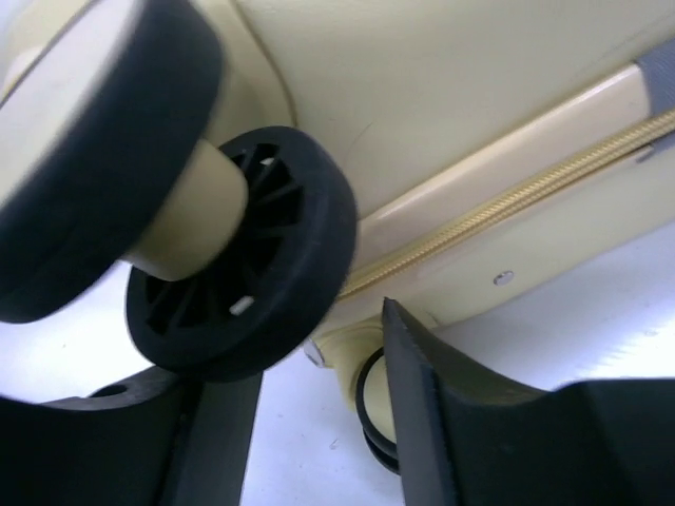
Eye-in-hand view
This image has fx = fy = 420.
Prompt: Hey, in this wrist-cam shot, is the cream-and-black caster at (235, 232) down or up from the zipper at (636, 137)?
Response: down

Prompt: with the zipper at (636, 137) stationary, does the gripper need to move left to line up with it?
Response: No.

Prompt: Which side of the image would the zipper at (636, 137) move toward on its way to the cream-and-black caster at (235, 232), the left or the right?
Response: left

Prompt: So, are my fingers currently left of the caster wheel at (222, 324)?
Response: No.

Prompt: With respect to the camera, is the caster wheel at (222, 324) moved farther or closer when it's brought to the zipper at (636, 137)?
Response: farther

Prompt: To get to the zipper at (636, 137), does the caster wheel at (222, 324) need to travel up or down in the frame?
Response: up

